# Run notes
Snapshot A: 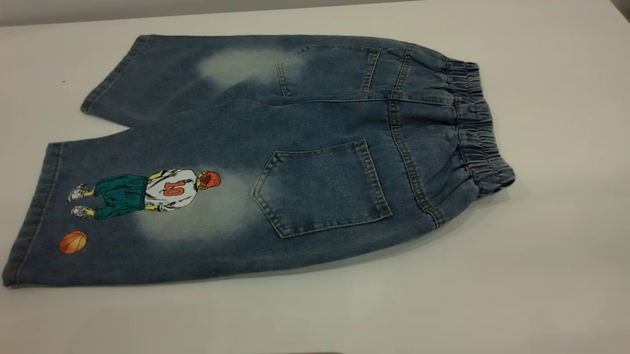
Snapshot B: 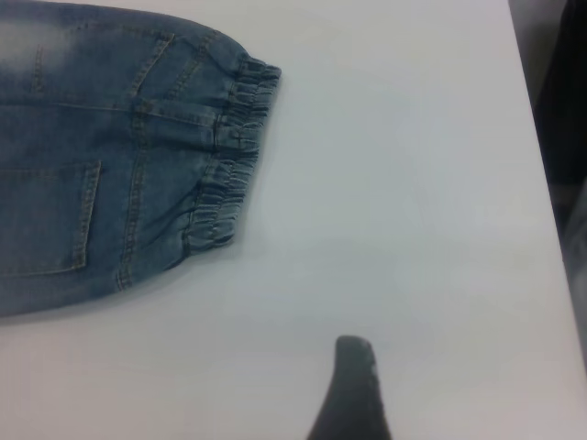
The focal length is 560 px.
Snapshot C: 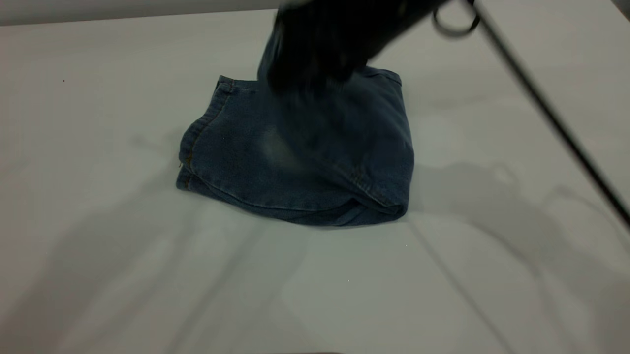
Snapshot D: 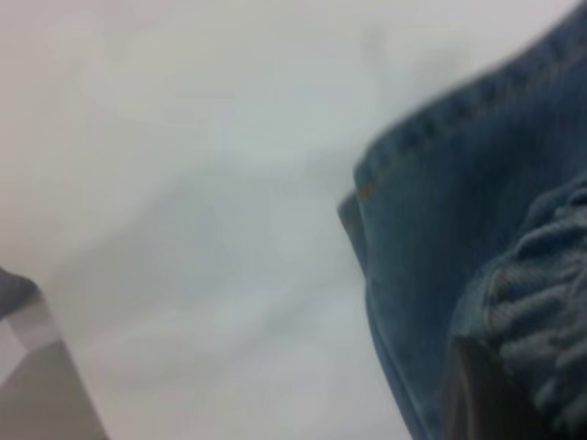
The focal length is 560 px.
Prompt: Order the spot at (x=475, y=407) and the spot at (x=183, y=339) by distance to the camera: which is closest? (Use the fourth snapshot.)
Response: spot at (x=475, y=407)

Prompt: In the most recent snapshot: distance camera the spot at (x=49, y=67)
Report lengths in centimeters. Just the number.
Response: 48.4

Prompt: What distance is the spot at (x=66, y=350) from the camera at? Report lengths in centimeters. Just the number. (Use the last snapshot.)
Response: 35.9

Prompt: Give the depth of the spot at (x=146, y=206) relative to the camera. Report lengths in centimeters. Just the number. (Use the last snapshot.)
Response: 36.5

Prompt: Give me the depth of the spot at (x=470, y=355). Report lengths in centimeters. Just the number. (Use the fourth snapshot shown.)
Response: 11.2

